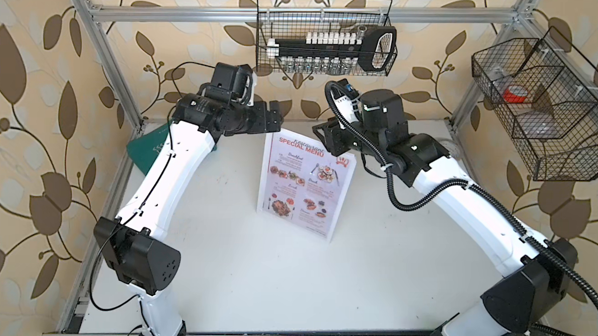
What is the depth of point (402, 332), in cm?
79.7
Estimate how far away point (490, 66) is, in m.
0.88
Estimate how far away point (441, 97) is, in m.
1.18
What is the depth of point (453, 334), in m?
0.63
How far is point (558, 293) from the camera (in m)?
0.47
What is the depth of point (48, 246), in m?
0.81
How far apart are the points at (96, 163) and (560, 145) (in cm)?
121.4
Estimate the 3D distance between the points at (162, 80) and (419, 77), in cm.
86.3
